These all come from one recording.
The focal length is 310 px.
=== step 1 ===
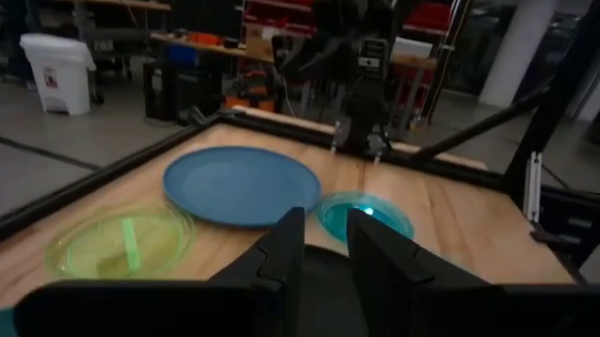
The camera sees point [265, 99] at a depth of 3.1 m.
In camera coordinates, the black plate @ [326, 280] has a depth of 0.4 m.
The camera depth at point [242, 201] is 0.5 m.
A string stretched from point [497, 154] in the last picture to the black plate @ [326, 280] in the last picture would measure 3.7 m.
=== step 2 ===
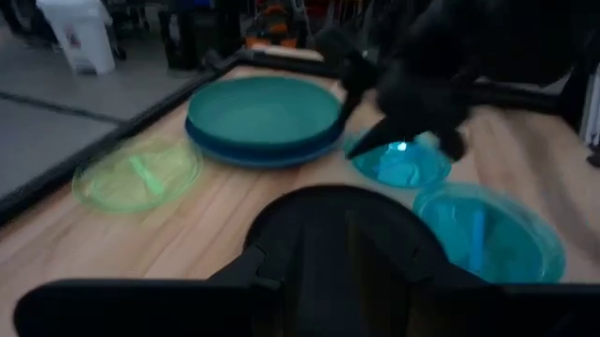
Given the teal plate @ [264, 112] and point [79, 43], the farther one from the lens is point [79, 43].
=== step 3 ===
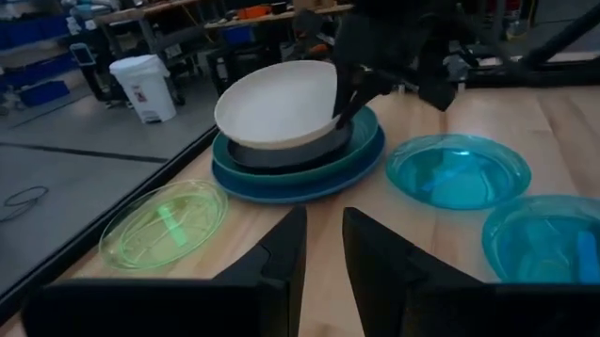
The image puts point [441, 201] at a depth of 0.3 m.
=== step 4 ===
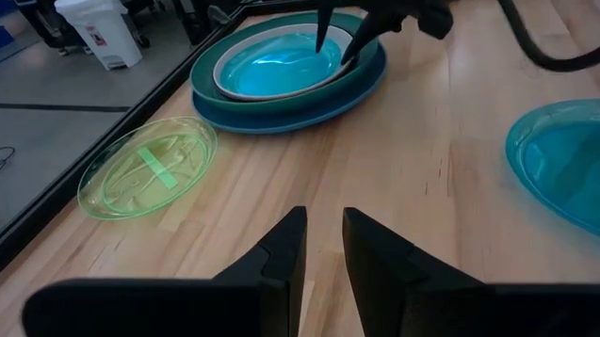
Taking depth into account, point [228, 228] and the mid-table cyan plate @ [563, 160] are 0.3 m apart.
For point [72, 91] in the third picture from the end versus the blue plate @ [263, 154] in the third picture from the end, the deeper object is point [72, 91] in the third picture from the end.
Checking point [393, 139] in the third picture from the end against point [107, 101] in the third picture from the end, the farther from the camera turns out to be point [107, 101] in the third picture from the end.
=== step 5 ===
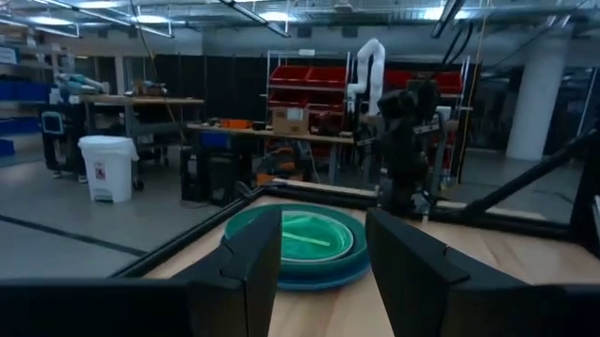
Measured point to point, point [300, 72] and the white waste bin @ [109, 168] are 2.4 m apart.
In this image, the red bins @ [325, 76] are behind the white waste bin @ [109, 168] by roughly 0.6 m.
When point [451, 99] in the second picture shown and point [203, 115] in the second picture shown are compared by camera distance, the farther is point [203, 115] in the second picture shown.
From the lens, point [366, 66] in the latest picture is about 2.6 m away.
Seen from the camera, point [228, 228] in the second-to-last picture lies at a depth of 0.3 m.
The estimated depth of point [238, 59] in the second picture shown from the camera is 0.8 m.
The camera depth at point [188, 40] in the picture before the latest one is 3.3 m.
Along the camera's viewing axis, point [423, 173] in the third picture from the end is 0.4 m out.
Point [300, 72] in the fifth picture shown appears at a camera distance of 3.9 m.
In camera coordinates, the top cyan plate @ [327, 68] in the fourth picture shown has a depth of 0.4 m.
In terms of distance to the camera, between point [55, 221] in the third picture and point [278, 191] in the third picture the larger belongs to point [55, 221] in the third picture.
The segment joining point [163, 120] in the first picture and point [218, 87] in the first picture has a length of 0.7 m.
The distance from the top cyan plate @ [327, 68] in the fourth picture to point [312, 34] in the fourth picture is 0.1 m.
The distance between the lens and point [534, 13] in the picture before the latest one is 0.4 m.
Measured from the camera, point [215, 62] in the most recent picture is 4.6 m away.
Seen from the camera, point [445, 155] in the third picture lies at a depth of 0.4 m.
